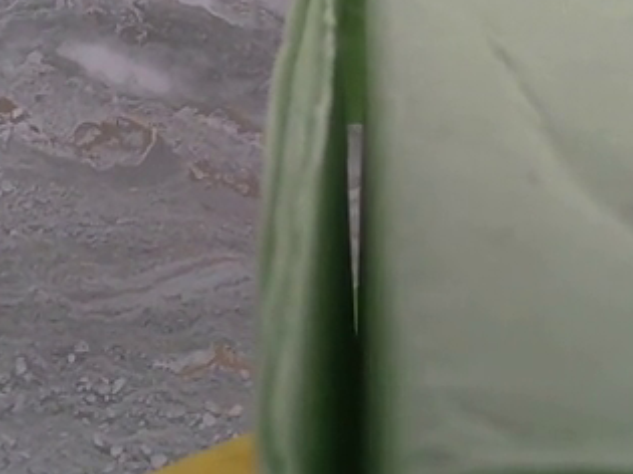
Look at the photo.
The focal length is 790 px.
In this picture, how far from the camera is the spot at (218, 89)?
It's 9.3 inches away.
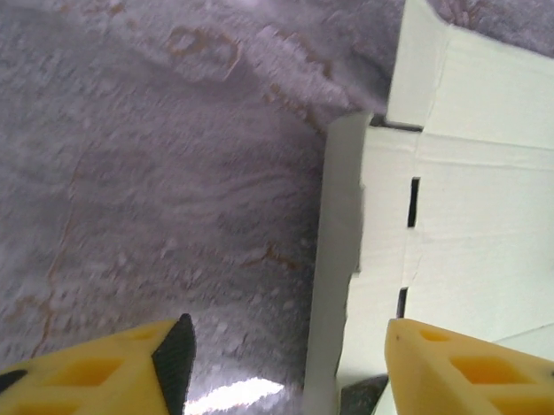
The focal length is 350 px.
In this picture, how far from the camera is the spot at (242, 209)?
It's 4.5 inches away.
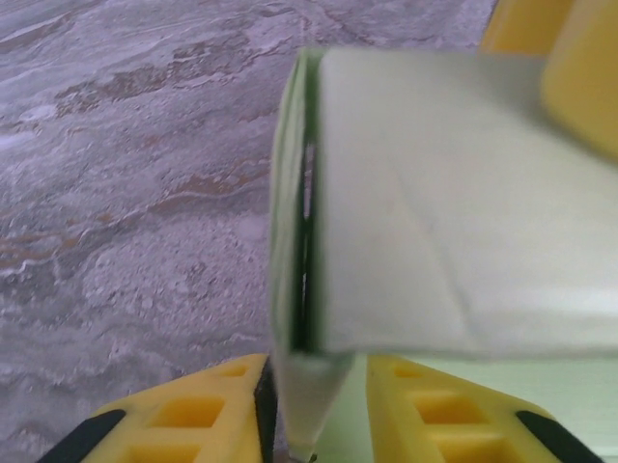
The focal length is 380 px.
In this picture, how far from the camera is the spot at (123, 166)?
It's 6.8 inches away.
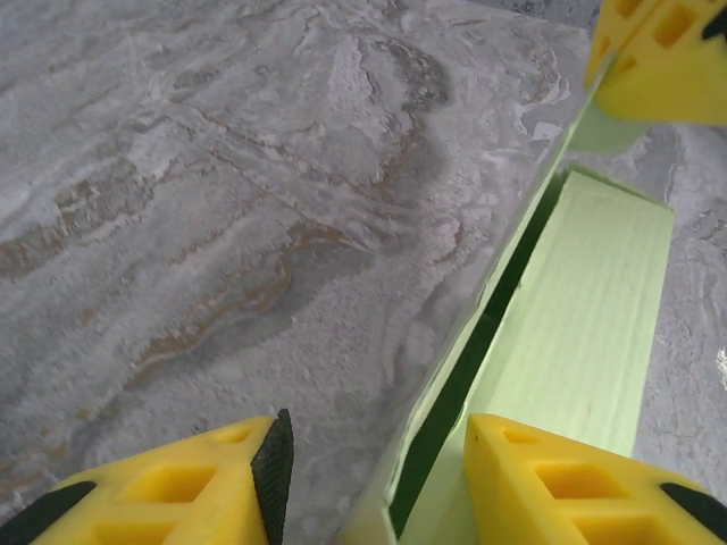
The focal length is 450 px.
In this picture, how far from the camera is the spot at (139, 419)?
It's 7.3 inches away.
